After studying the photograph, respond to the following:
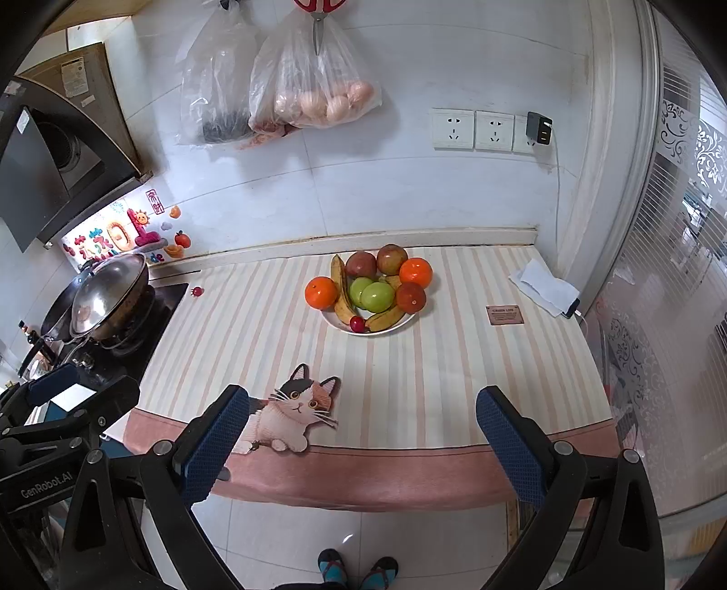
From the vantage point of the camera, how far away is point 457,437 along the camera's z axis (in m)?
0.389

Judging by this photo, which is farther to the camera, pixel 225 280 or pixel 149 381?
pixel 225 280

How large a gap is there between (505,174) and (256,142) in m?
0.557

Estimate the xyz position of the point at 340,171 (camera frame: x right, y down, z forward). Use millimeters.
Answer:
(-50, -306, 580)

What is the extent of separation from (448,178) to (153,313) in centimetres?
87.3

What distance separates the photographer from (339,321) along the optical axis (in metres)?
0.552

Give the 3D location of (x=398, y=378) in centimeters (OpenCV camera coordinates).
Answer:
(6.2, 12.3, 47.5)

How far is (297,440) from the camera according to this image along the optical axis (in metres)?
0.414

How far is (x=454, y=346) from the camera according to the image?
0.503 metres

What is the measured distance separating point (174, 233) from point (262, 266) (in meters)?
0.321

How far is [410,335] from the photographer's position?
53.2 cm

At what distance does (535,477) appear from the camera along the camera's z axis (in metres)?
0.060

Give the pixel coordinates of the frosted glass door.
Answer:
(673, 282)

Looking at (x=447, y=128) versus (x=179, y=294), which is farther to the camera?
(x=179, y=294)

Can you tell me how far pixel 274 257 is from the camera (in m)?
0.757

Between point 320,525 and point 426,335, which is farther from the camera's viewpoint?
point 320,525

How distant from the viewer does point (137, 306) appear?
1.834ft

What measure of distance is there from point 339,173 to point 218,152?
0.297 metres
